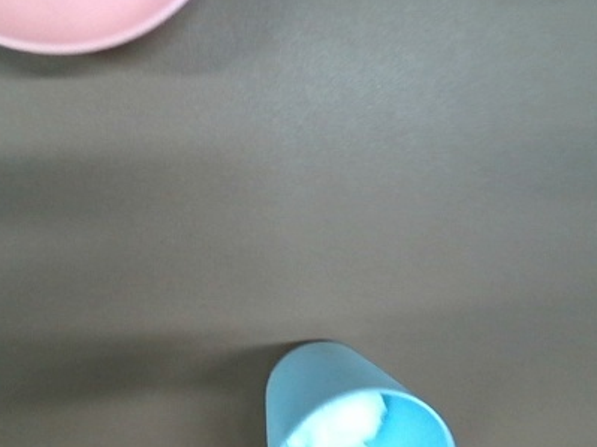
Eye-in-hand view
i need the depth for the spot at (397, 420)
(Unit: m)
Estimated at 0.269 meters.
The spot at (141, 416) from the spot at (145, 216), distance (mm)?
Roughly 103 millimeters in a straight line.
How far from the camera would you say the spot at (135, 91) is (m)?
I'd say 0.260 meters.
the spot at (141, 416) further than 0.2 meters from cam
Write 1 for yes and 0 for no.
1
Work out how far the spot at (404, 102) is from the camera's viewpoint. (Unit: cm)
Approximately 28.1 centimeters.
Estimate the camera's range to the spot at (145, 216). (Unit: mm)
The spot at (145, 216) sits about 270 millimeters away.
